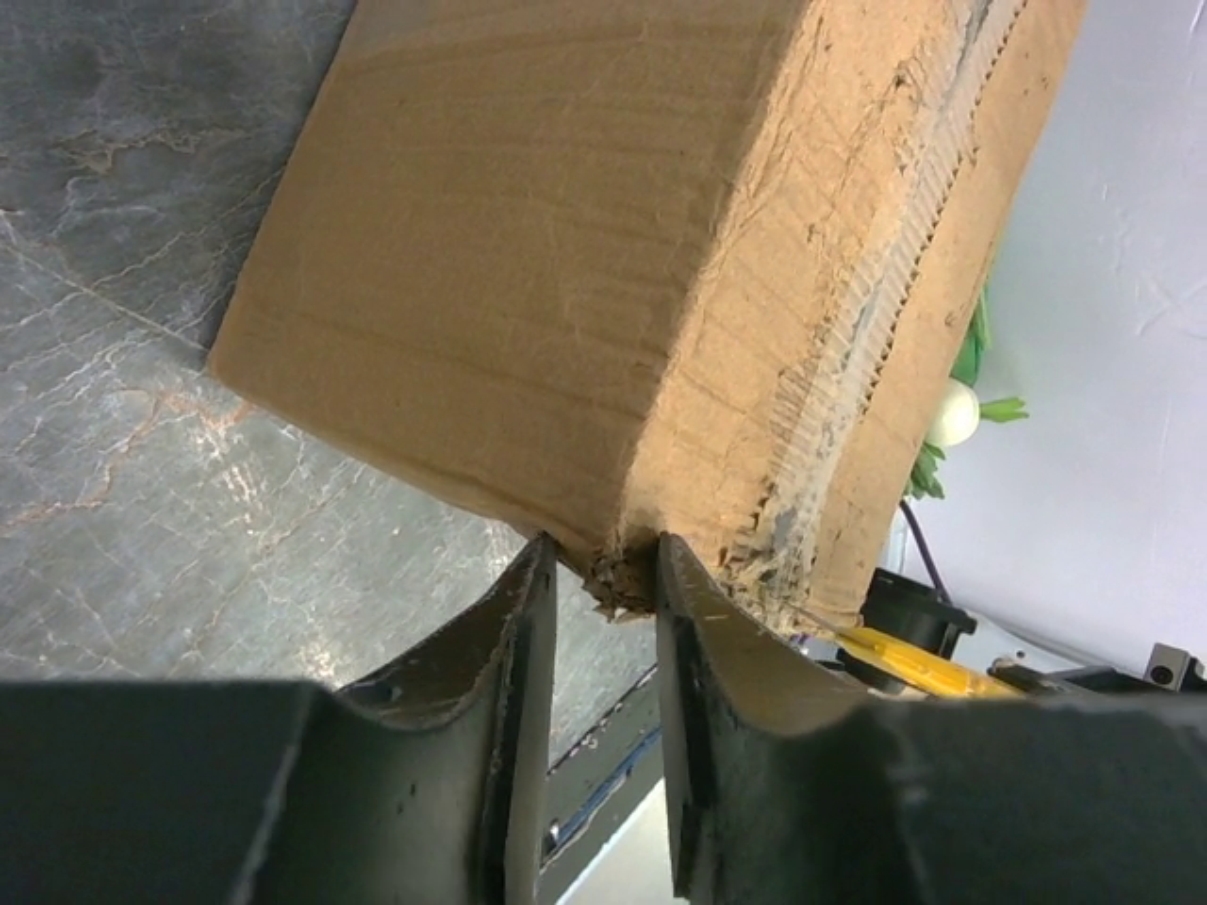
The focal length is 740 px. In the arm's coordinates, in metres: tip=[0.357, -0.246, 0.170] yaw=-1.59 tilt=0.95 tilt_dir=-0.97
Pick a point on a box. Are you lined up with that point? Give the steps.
Box: pixel (623, 272)
Spot straight below the gripper: (603, 550)
Offset right in the picture ≈ 0.016 m
Offset up in the picture ≈ 0.052 m
Picture right, in the arm's axes = (cos(yaw), sin(yaw)) = (cos(-1.59), sin(-1.59)) = (-0.019, -1.000)
Picture up, in the arm's axes = (-sin(yaw), cos(yaw)) = (1.000, -0.019)
Move = offset right × picture right + offset up × picture up = 0.016 × (-0.019, -1.000) + 0.052 × (1.000, -0.019) = (0.052, -0.017) m
New position = tip + move = (0.357, -0.246) + (0.052, -0.017) = (0.409, -0.263) m
Distance to move = √(0.052² + (-0.017)²) = 0.055 m
Lined up (within 0.02 m)? 0.055 ≥ 0.02, so no
